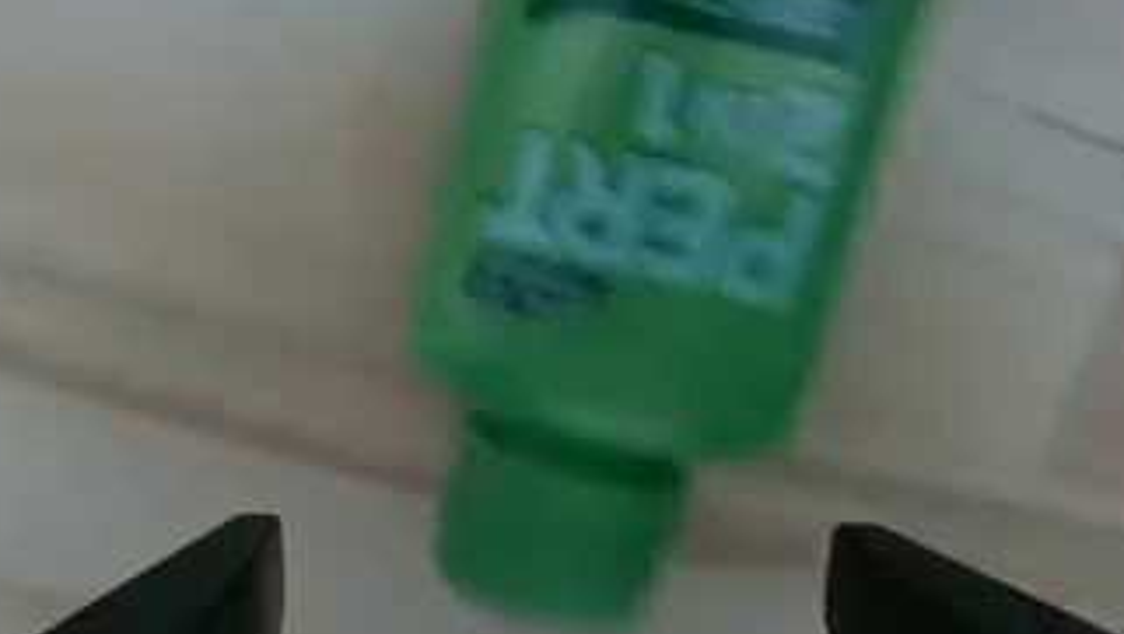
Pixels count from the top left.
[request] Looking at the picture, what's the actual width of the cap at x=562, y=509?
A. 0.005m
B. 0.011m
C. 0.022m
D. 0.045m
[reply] C
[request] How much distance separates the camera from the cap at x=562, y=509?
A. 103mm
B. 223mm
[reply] A
